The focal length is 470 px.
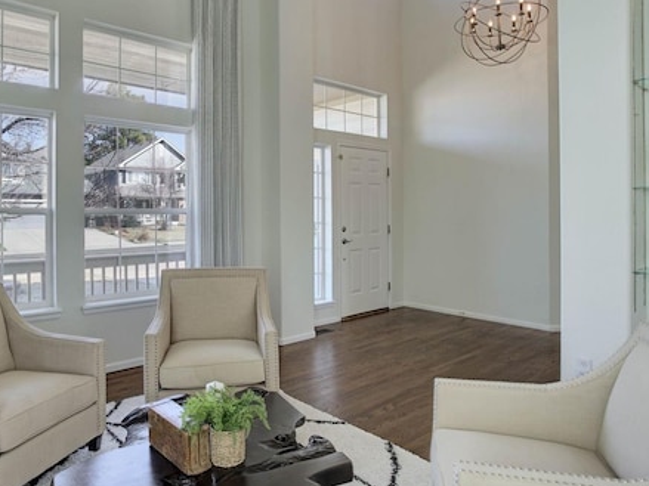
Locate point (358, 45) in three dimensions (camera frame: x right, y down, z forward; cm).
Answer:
(40, -242, 575)

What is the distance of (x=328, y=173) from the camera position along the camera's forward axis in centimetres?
557

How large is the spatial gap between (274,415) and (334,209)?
377cm

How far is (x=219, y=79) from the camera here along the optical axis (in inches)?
167

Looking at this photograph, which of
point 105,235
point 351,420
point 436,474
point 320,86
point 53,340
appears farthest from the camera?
point 320,86

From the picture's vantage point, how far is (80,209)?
353 cm

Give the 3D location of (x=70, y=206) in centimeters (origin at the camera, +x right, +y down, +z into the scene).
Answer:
(-197, -28, 347)

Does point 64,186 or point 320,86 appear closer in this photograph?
point 64,186

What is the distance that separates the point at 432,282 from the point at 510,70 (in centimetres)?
268

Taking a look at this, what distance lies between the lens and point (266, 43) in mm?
4608

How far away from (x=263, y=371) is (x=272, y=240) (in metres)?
2.05

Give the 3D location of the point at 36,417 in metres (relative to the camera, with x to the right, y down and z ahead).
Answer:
(-1.24, 0.75, 1.96)

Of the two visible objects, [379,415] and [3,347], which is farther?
[379,415]

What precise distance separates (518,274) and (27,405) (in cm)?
501

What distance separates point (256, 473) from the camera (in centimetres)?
158

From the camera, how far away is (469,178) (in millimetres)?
5898

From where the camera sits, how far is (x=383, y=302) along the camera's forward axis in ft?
20.7

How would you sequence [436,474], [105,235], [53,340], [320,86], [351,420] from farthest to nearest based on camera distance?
[320,86], [105,235], [351,420], [53,340], [436,474]

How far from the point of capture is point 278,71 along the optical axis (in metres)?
4.51

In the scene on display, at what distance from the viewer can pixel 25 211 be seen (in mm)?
3337

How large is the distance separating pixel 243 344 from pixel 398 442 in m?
1.05

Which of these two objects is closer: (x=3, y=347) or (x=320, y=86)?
(x=3, y=347)

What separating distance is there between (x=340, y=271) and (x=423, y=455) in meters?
3.23
